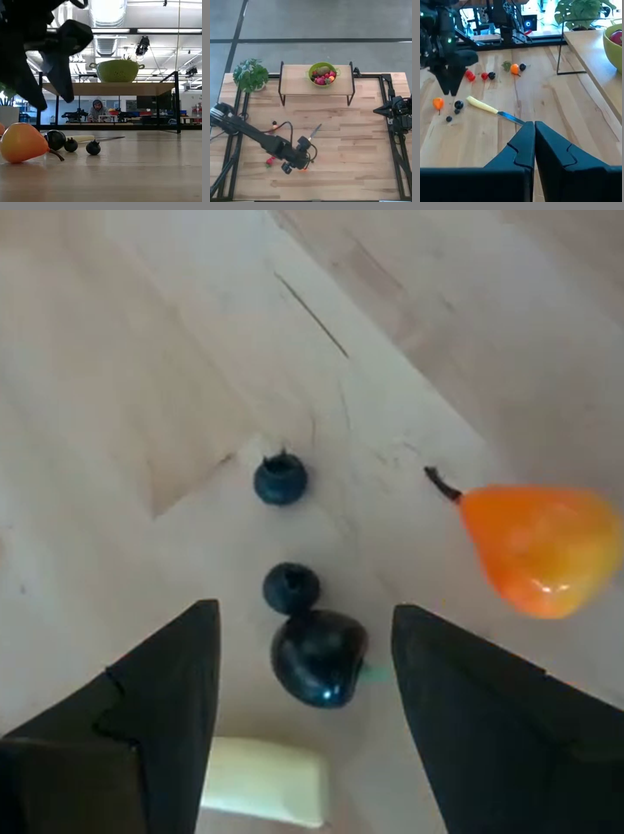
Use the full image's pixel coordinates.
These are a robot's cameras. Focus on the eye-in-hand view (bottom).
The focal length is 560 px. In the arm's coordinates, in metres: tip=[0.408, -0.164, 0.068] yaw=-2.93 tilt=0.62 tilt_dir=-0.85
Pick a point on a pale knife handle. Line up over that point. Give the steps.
Pale knife handle: pixel (261, 782)
Spot straight below the gripper: (343, 626)
Offset right in the image ≈ -0.024 m
Offset up in the image ≈ -0.042 m
Image right, in the arm's axes = (cos(yaw), sin(yaw)) = (cos(-2.93), sin(-2.93)) = (-0.978, -0.210)
Image up, in the arm's axes = (-sin(yaw), cos(yaw)) = (0.210, -0.978)
Move = offset right * image right + offset up * image up = -0.024 * (-0.978, -0.210) + (-0.042) * (0.210, -0.978) = (0.015, 0.046) m
Target = tip + move = (0.408, -0.164) + (0.015, 0.046) = (0.423, -0.118) m
Distance to move = sqrt(0.015^2 + 0.046^2) = 0.048 m
Lined up before moving (within 0.02 m)? 0.048 >= 0.02, so no
